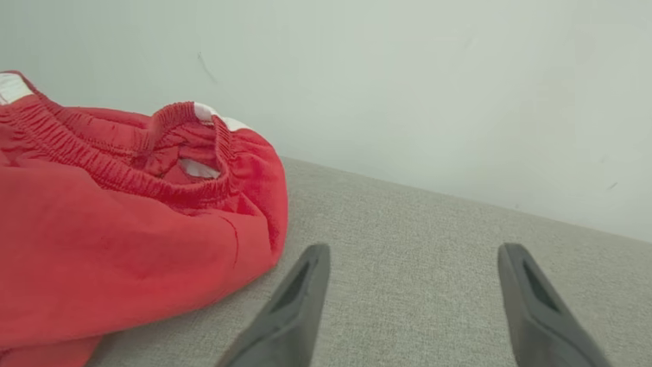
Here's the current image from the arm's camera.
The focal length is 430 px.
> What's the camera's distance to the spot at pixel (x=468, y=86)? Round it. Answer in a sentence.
The z-distance from the camera to the spot at pixel (x=468, y=86) is 20 in.
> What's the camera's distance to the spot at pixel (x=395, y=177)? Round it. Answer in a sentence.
The z-distance from the camera to the spot at pixel (x=395, y=177) is 23 in.
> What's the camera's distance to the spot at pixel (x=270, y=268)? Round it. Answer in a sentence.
The z-distance from the camera to the spot at pixel (x=270, y=268) is 11 in.
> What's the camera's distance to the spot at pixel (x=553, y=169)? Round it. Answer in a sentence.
The z-distance from the camera to the spot at pixel (x=553, y=169) is 21 in.
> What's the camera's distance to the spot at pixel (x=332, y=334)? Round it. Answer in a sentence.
The z-distance from the camera to the spot at pixel (x=332, y=334) is 9 in.
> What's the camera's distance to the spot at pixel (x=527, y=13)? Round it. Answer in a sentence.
The z-distance from the camera to the spot at pixel (x=527, y=13) is 18 in.
